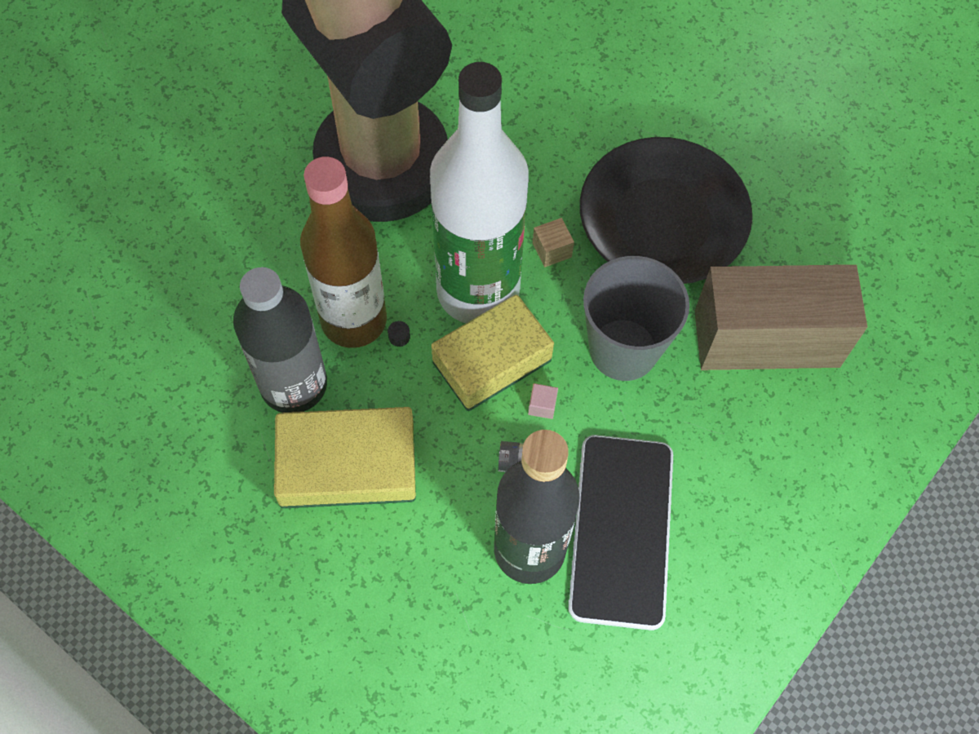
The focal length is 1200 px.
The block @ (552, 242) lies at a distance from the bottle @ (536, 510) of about 33 cm.
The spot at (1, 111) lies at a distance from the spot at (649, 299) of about 66 cm.
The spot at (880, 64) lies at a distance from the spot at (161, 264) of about 73 cm.
